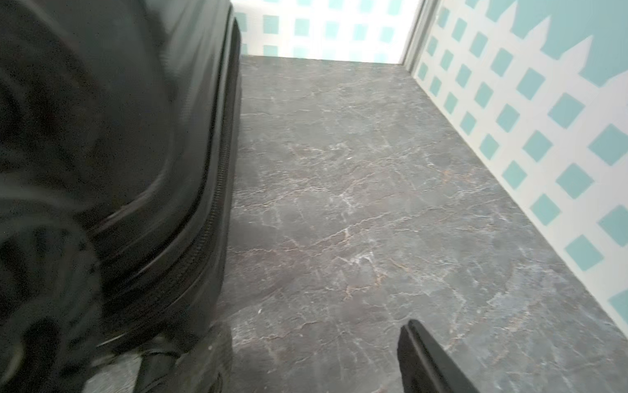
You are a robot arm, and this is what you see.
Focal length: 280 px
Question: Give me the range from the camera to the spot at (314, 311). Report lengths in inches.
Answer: The depth is 9.1 in.

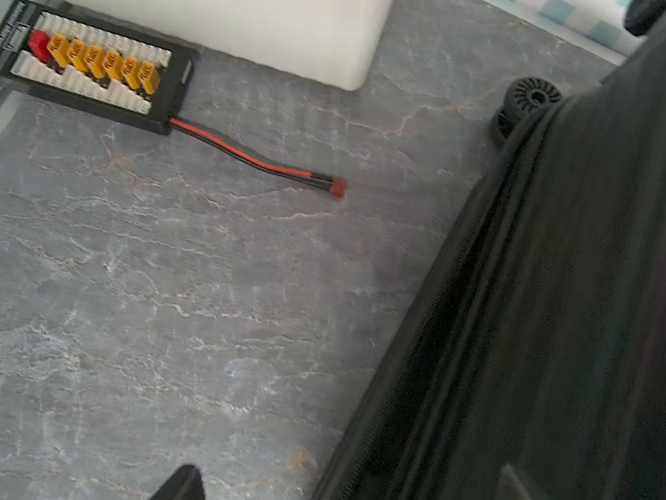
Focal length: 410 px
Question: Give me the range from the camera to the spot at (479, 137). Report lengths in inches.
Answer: The depth is 15.0 in.

